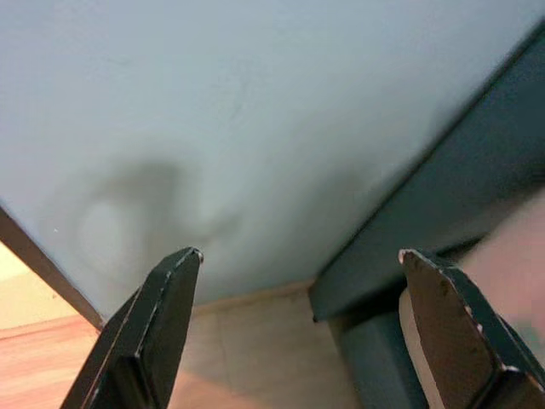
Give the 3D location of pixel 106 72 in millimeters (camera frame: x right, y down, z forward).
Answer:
(-121, -93, 248)

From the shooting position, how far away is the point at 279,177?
0.43 meters

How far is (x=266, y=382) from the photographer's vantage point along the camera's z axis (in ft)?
2.60

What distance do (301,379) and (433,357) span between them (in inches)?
31.69

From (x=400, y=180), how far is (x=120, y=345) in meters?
0.51

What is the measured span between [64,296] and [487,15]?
651mm

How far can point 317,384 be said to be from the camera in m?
0.81

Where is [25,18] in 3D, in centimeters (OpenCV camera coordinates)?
(-14.7, -10.9, 20.5)

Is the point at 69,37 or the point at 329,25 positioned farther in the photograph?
the point at 329,25

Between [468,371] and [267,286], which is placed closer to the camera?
[468,371]

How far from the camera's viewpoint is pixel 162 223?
17.39 inches

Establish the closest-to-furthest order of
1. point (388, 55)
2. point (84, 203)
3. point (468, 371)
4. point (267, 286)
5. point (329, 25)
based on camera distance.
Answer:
point (468, 371), point (329, 25), point (388, 55), point (84, 203), point (267, 286)

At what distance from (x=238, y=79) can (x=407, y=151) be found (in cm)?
26.8

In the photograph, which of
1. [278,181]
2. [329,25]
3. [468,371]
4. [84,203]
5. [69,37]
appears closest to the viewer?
[468,371]

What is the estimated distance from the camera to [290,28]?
0.854 ft

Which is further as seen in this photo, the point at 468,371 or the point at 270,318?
the point at 270,318

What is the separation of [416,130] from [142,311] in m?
0.42

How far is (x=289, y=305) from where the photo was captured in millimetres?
861

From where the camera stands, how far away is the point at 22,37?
0.699ft

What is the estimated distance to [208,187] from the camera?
0.40 meters

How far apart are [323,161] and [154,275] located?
1.156 ft

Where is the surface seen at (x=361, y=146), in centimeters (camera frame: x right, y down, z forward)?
(10.4, -6.9, 41.8)

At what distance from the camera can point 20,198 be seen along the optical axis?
33.5 cm
